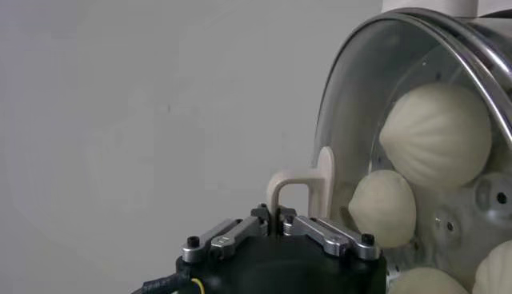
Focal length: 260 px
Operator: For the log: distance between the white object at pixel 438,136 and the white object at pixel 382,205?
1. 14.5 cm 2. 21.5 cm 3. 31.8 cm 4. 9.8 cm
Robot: 4. 9.8 cm
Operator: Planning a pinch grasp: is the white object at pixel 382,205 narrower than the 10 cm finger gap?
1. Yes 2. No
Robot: 1. Yes
